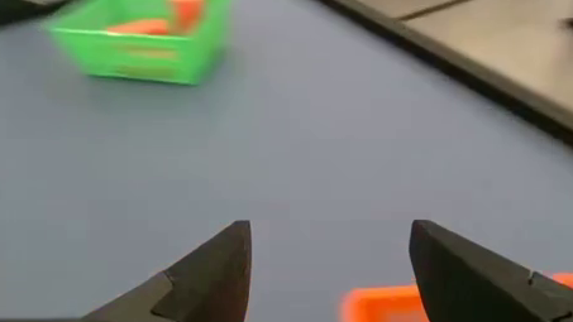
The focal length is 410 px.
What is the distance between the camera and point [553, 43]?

209.3 cm

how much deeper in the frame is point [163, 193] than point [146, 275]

5.0 cm

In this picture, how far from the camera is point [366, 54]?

42.8 cm

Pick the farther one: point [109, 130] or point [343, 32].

Point [343, 32]

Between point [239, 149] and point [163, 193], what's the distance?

6.8 cm

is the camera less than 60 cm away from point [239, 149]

Yes

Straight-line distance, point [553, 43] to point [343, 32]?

214.7 cm

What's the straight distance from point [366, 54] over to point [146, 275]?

30.8 cm

